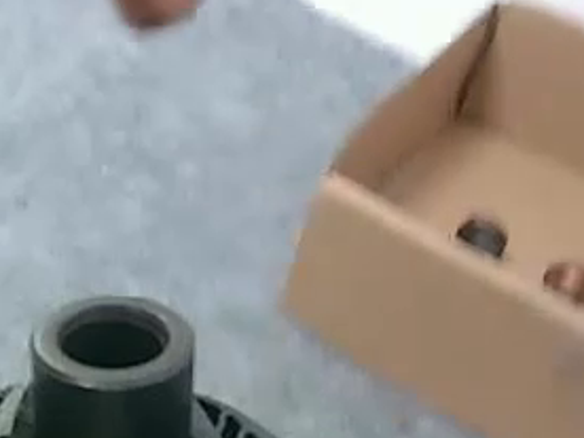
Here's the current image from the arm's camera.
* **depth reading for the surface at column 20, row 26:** 469 mm.
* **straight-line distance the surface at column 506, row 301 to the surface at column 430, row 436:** 59 mm.
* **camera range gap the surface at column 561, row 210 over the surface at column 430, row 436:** 114 mm.
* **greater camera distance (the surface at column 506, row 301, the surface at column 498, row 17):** The surface at column 498, row 17.
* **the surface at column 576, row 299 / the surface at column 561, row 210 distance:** 75 mm.
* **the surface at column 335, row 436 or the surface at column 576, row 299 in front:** The surface at column 335, row 436.
